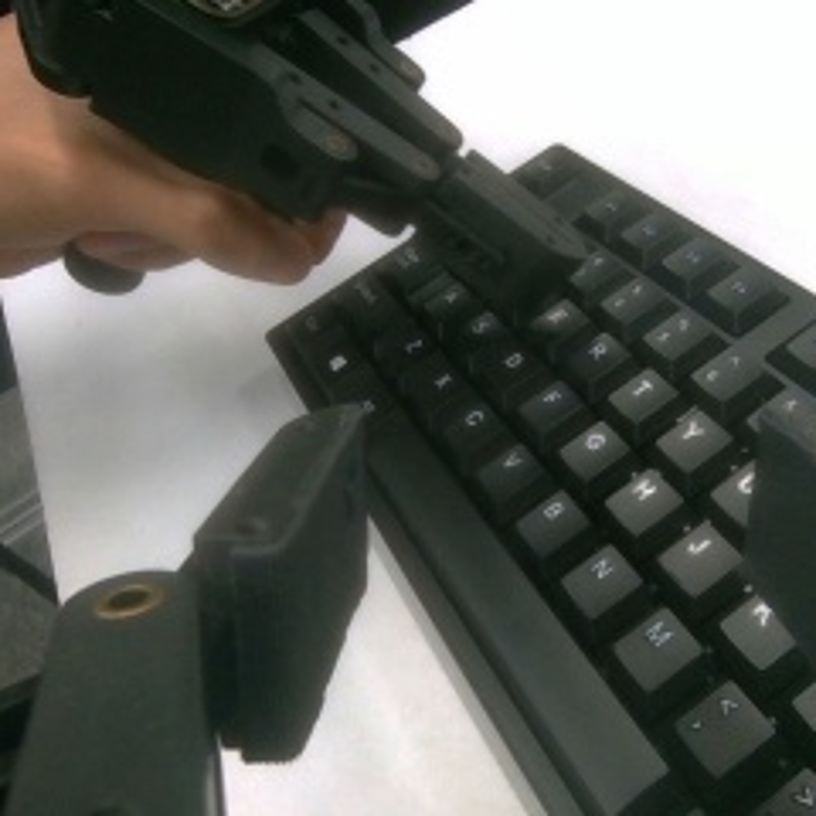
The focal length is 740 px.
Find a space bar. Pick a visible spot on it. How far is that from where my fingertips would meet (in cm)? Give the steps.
Where the fingertips would meet: at (550, 451), depth: about 11.2 cm
Space bar: at (606, 756), depth: about 13.9 cm
Ahead = object depth - fingertip depth = 13.9 - 11.2 = 2.7 cm
Right of the fingertips: about 1.3 cm
Down from the fingertips: about 5.9 cm
Total distance = sqrt(ahead^2 + right^2 + down^2) = sqrt(2.7^2 + 1.3^2 + 5.9^2) = 6.6 cm
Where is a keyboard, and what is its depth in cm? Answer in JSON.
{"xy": [566, 419], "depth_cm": 18.9}
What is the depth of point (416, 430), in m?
0.204
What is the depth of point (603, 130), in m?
0.303
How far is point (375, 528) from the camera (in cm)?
19.4
